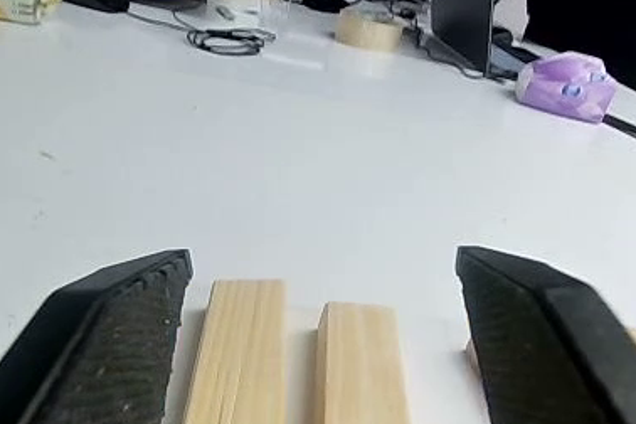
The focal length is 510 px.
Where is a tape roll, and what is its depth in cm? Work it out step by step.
Position in the image: (360, 29)
Endpoints: (336, 24), (401, 35)
Size in the image = √((401 − 336)² + (35 − 24)²) = 66 px
Actual size ≈ 11.0 cm
Depth = focal length × actual size ÷ size in the image = 510 × 11.0 ÷ 66 = 85.0 cm
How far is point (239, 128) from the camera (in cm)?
44.4
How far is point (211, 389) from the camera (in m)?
0.18
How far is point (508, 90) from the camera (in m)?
0.82
